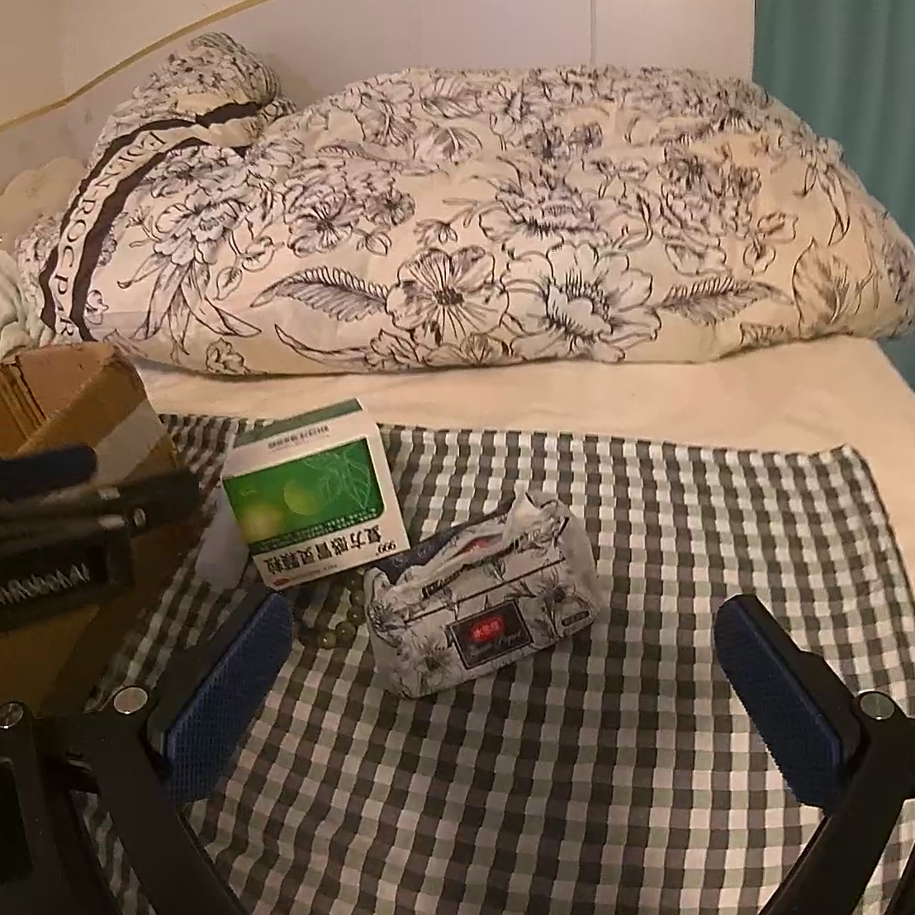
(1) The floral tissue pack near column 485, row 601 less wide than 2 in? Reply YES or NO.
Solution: NO
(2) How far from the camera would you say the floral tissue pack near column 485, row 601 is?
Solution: around 0.261 m
